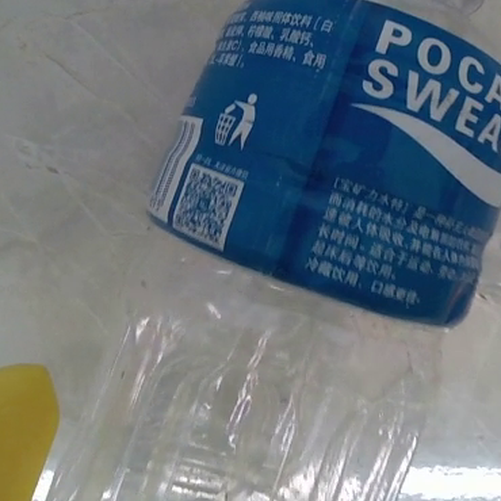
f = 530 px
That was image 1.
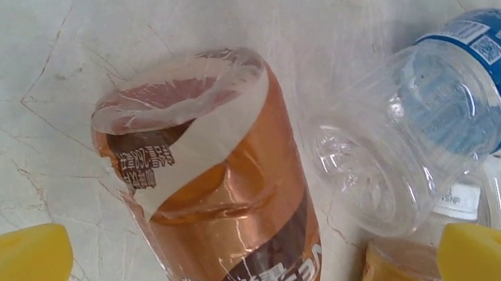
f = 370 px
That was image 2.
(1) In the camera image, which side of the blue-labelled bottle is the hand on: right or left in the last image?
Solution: left
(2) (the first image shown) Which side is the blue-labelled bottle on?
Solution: right
